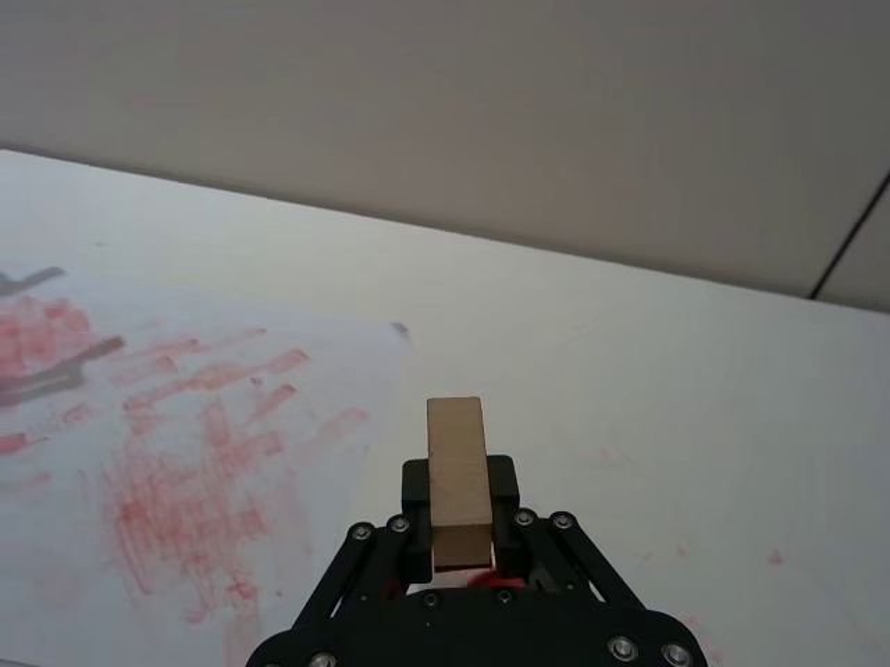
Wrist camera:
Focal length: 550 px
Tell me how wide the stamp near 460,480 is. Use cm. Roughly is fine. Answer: 2cm
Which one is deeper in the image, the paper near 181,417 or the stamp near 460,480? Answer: the paper
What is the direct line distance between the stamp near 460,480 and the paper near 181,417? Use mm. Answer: 190mm
